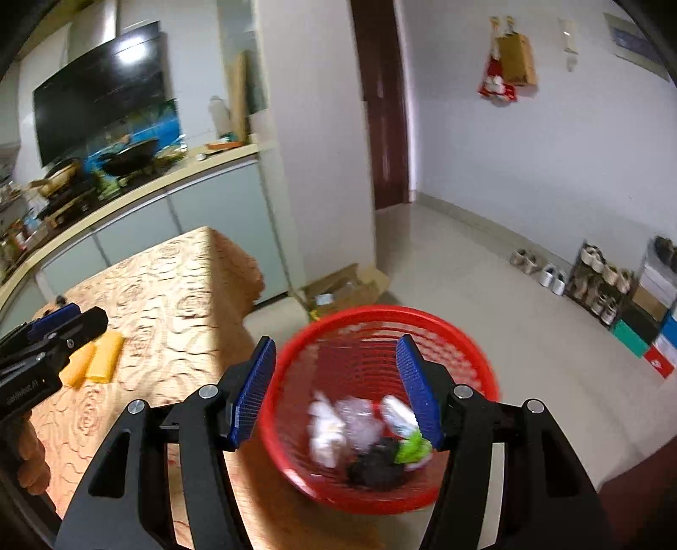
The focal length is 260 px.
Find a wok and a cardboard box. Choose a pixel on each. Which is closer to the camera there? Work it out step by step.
Wok: pixel (135, 157), depth: about 77.2 cm
Cardboard box: pixel (351, 287), depth: about 99.1 cm
Depths: 77.2 < 99.1
Closer: wok
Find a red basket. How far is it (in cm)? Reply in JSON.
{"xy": [342, 356], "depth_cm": 28.6}
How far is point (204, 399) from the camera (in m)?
0.070
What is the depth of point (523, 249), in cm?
131.5
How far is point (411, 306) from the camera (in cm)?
120.0
